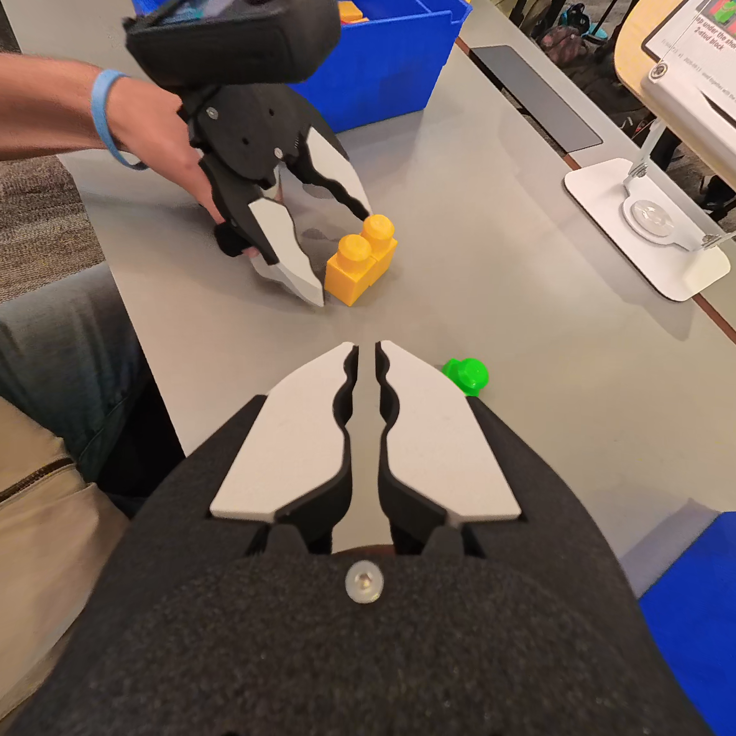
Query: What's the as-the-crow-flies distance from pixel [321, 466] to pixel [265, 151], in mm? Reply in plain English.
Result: They're about 221 mm apart.
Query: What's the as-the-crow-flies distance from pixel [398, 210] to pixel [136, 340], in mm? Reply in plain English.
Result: They're about 398 mm apart.
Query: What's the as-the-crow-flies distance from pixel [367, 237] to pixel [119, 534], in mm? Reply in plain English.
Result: They're about 341 mm apart.
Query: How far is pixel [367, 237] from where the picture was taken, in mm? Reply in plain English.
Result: Maybe 262 mm.
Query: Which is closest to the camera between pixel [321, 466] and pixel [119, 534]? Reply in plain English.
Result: Going with pixel [321, 466].
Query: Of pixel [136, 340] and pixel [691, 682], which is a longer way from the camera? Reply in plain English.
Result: Pixel [136, 340], by depth.
